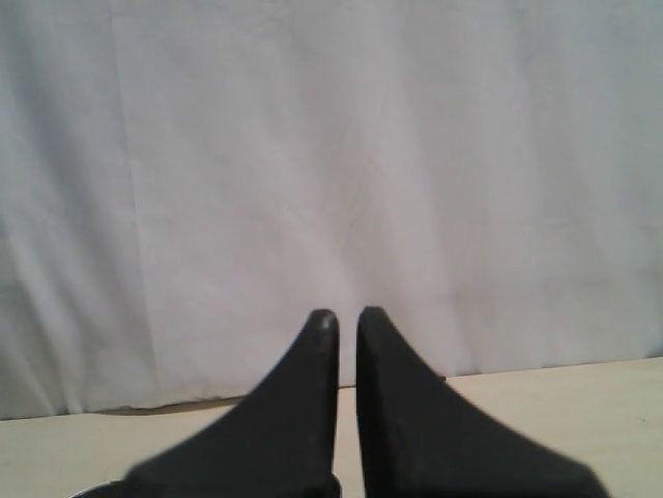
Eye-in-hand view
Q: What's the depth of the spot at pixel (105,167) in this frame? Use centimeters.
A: The depth is 71.7cm.
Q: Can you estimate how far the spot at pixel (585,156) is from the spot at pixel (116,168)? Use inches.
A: Best guess: 24.5in.
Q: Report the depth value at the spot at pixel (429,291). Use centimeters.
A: 69.4cm from the camera.
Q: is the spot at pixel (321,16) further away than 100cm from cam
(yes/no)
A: No
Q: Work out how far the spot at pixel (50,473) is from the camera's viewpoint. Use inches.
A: 25.4in, roughly.
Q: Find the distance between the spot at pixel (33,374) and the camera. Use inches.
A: 31.6in.
